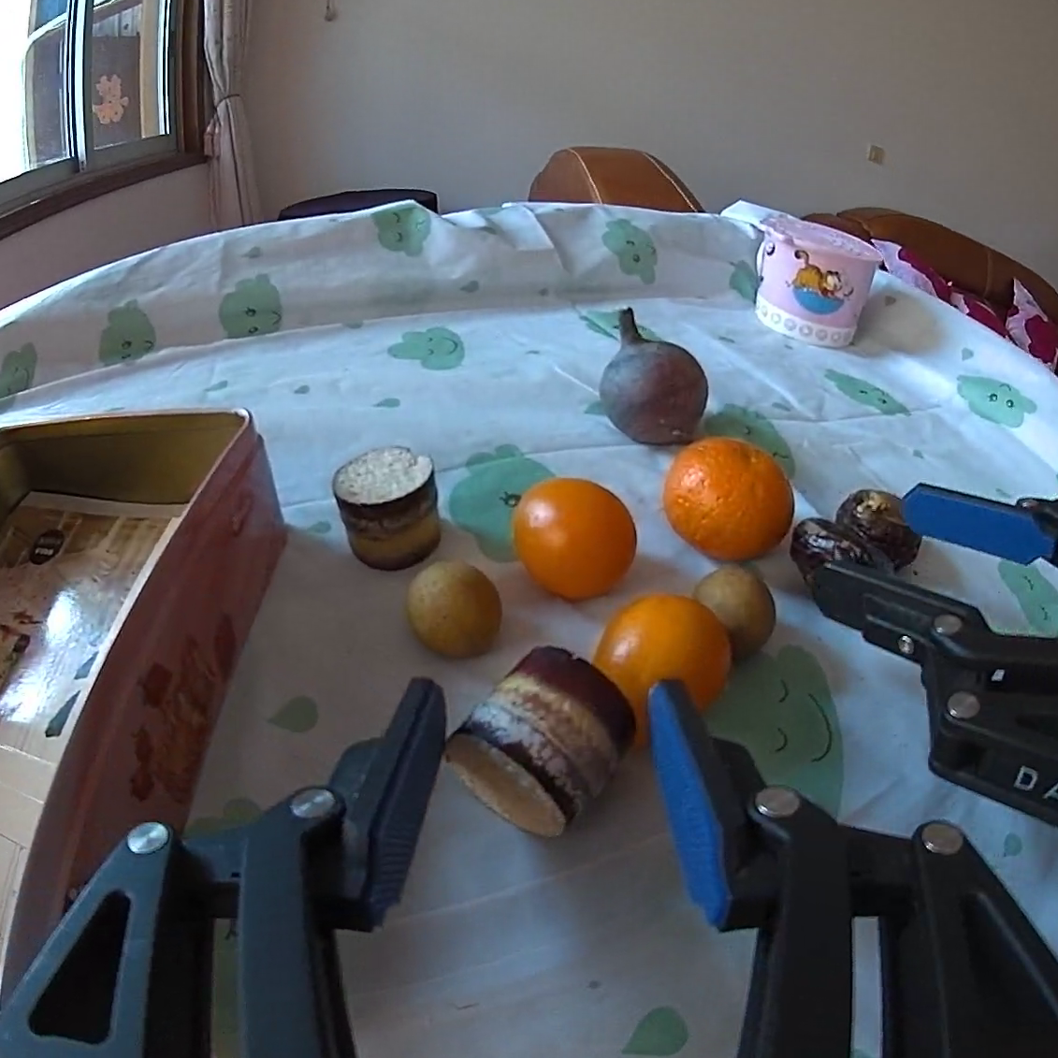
Looking at the picture, what's the actual width of the brown pear-shaped fruit?
Best guess: 5 cm.
nearer the camera? the brown pear-shaped fruit or the open red tin box
The open red tin box is closest.
